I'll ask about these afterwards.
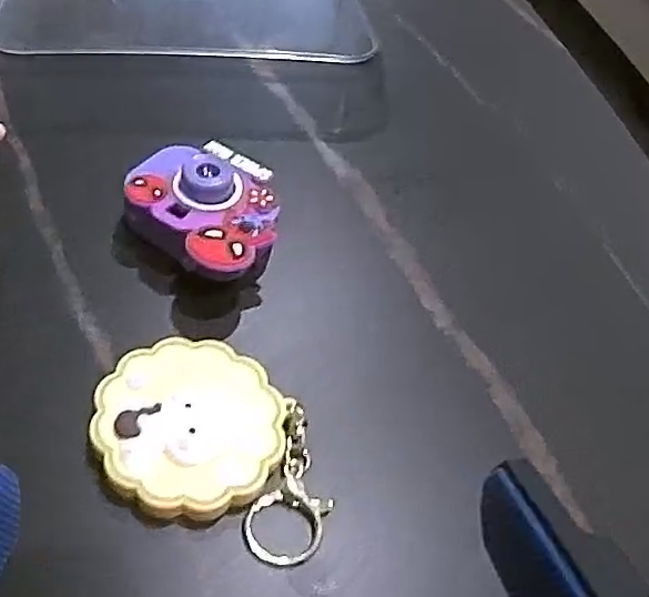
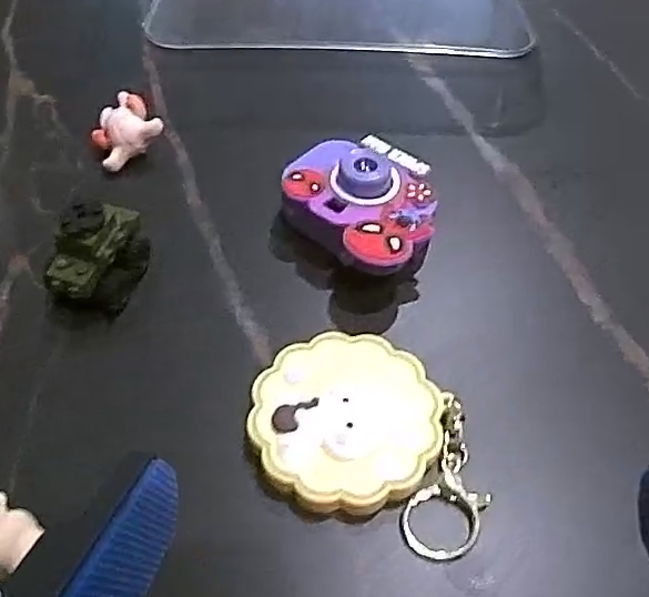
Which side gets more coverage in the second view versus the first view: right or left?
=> left
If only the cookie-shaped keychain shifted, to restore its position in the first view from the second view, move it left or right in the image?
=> left
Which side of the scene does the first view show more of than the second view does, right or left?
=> right
